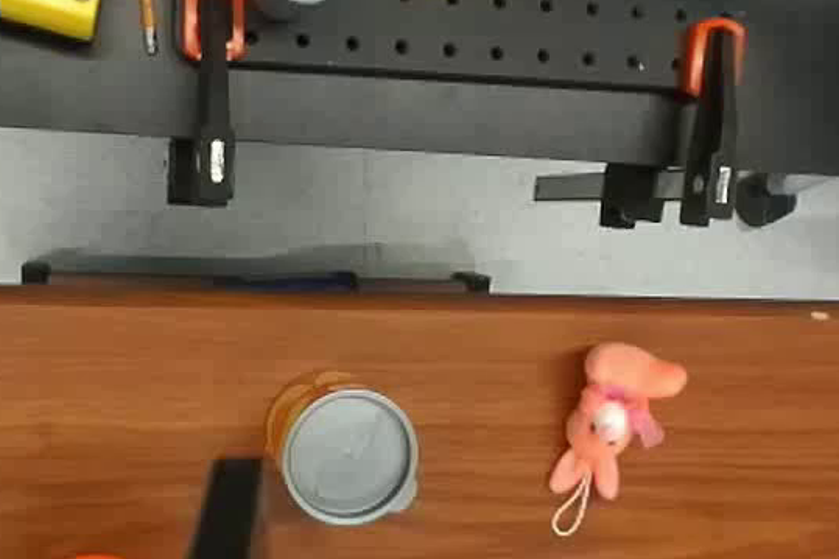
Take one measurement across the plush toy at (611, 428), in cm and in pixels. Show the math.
True size ≈ 10.9 cm
Opposite edges: (567, 534), (644, 350)
Size in pixels = √((644 − 567)² + (534 − 350)²) = 199 px
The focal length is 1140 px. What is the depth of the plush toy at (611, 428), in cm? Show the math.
Depth = focal length × true size ÷ size in pixels = 1140 × 10.9 ÷ 199 = 62.4 cm
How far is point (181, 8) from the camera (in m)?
0.538
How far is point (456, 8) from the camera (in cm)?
56.8
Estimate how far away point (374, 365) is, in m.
0.582
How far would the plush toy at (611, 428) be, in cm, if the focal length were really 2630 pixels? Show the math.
Depth = focal length × true size ÷ size in pixels = 2630 × 10.9 ÷ 199 = 144.1 cm
